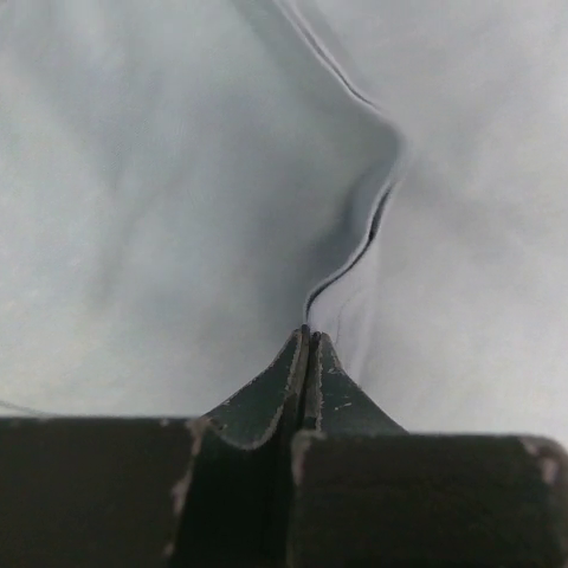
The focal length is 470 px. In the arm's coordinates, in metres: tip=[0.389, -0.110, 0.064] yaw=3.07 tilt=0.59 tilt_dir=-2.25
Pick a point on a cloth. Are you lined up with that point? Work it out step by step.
Cloth: at (185, 168)
Going straight down, the gripper lands at: (275, 283)
Error right in the picture: about -0.032 m
Error up in the picture: about 0.049 m
Picture right, in the arm's axes = (cos(yaw), sin(yaw)) = (cos(3.07), sin(3.07)) = (-0.997, 0.072)
Picture up, in the arm's axes = (-sin(yaw), cos(yaw)) = (-0.072, -0.997)
Move = error right * picture right + error up * picture up = -0.032 * (-0.997, 0.072) + 0.049 * (-0.072, -0.997) = (0.028, -0.051) m
Target = tip + move = (0.389, -0.110) + (0.028, -0.051) = (0.417, -0.161) m
Distance to move = sqrt(0.028^2 + (-0.051)^2) = 0.058 m
Lined up (within 0.02 m)? 0.058 >= 0.02, so no
